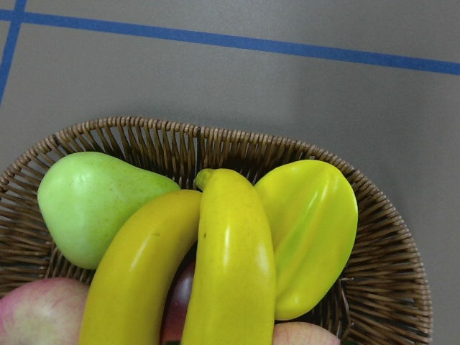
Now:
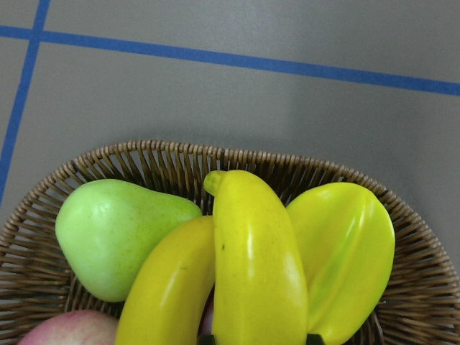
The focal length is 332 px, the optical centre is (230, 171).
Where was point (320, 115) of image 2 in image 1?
[284, 65]
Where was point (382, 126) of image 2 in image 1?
[347, 74]
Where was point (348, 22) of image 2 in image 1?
out of view
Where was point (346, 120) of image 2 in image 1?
[310, 69]
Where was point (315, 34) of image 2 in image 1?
out of view
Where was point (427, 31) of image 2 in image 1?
out of view
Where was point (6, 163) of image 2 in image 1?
out of view
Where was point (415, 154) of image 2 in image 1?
[381, 101]
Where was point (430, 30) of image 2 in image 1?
out of view
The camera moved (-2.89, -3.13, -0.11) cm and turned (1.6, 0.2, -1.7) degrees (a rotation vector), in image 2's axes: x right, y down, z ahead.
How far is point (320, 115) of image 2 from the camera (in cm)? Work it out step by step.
In image 1: (284, 65)
Lens distortion: small
Without the rotation = (284, 65) rotated by (-1.6, -0.2, 1.7) degrees = (285, 77)
Parallax in y = 77 - 115 = -38 px
Pixels from centre = 77 - 171 = -94 px
Depth = (focal length * move down - pixels from centre * move ahead) / parallax = (332 * (-3.13) - (-94) * (-0.11)) / (-38) = (-1039.16 - 10.34) / (-38) = -1049.5 / (-38) = 27.6 cm
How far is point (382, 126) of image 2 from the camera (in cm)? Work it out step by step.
In image 1: (347, 74)
Lens distortion: small
Without the rotation = (347, 74) rotated by (-1.6, -0.2, 1.7) degrees = (347, 88)
Parallax in y = 88 - 126 = -38 px
Pixels from centre = 88 - 171 = -83 px
Depth = (focal length * move down - pixels from centre * move ahead) / parallax = (332 * (-3.13) - (-83) * (-0.11)) / (-38) = (-1039.16 - 9.13) / (-38) = -1048.29 / (-38) = 27.6 cm
